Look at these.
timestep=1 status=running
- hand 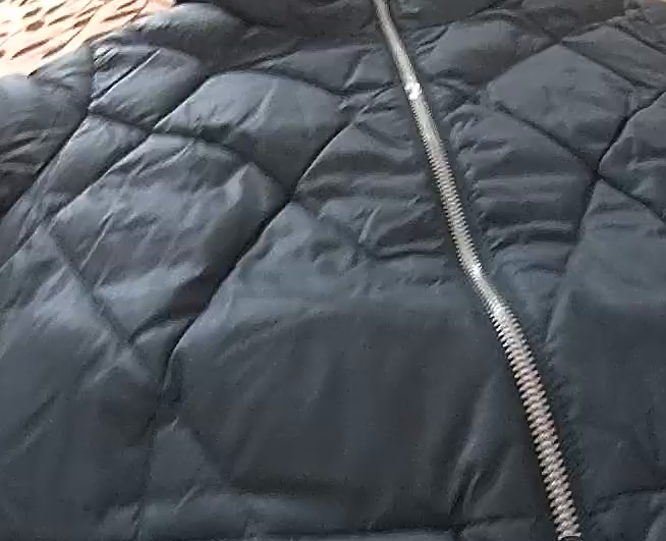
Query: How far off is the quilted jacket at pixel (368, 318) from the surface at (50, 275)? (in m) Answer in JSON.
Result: {"value_m": 0.132}
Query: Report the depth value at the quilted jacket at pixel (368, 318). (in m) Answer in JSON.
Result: {"value_m": 0.201}
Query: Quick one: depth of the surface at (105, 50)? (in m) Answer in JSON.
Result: {"value_m": 0.365}
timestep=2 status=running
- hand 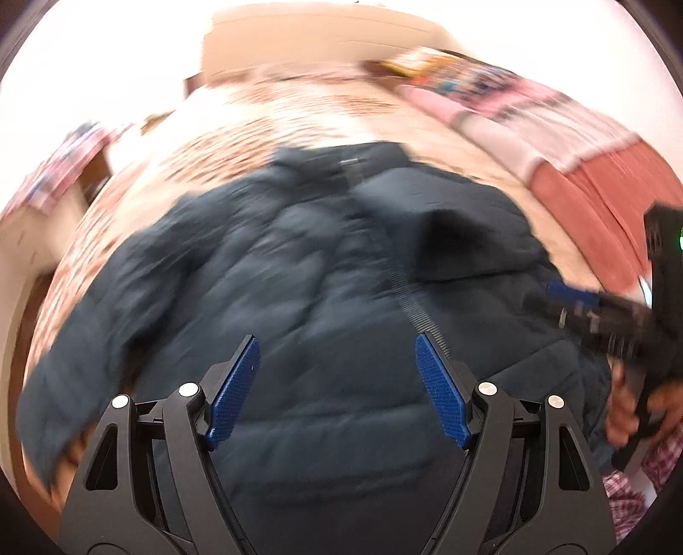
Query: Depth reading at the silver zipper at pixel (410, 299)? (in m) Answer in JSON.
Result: {"value_m": 0.254}
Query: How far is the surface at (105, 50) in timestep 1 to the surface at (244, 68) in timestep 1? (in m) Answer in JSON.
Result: {"value_m": 0.097}
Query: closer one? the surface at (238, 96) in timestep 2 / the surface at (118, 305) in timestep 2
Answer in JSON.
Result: {"value": "surface at (118, 305) in timestep 2"}
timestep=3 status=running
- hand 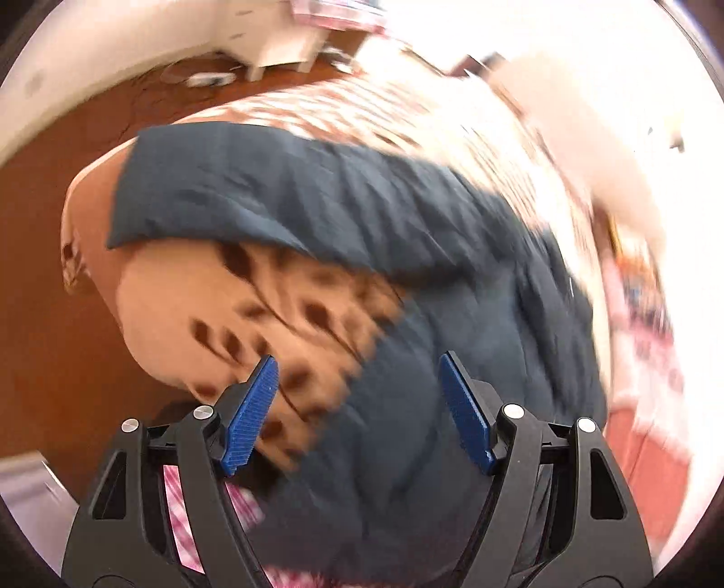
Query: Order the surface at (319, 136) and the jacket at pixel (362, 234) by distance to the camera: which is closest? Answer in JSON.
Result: {"value": "jacket at pixel (362, 234)"}
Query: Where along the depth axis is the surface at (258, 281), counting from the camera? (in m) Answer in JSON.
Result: {"value_m": 0.188}
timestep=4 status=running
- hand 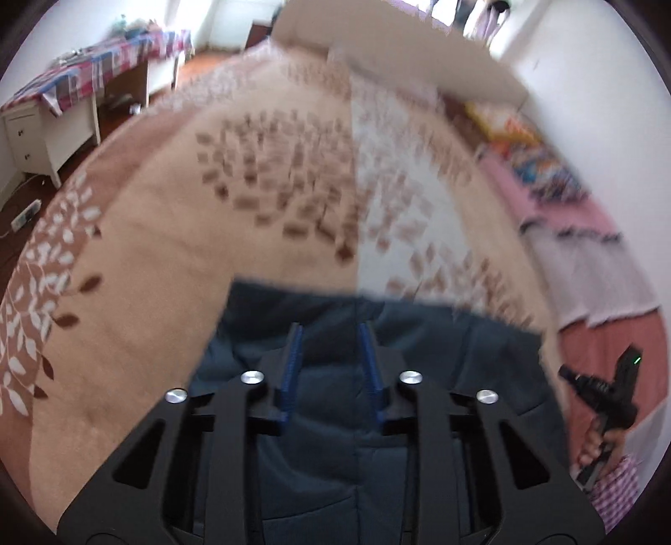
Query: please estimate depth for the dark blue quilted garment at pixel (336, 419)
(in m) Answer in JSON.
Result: {"value_m": 0.198}
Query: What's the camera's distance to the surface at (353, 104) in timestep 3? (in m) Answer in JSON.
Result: {"value_m": 0.366}
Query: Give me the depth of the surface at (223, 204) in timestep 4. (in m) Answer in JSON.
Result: {"value_m": 0.284}
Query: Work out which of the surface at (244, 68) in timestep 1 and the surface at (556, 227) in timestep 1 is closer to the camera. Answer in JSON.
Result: {"value": "surface at (556, 227) in timestep 1"}
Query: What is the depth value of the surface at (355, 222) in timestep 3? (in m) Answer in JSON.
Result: {"value_m": 0.235}
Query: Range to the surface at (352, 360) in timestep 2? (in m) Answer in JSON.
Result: {"value_m": 0.195}
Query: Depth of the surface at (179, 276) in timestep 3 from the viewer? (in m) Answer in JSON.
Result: {"value_m": 0.164}
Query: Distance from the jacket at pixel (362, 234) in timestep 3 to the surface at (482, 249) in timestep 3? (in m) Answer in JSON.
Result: {"value_m": 0.140}
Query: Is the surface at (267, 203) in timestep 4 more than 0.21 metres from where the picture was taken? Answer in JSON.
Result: {"value": true}
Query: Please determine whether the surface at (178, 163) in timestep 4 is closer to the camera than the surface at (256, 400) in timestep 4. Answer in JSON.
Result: {"value": false}
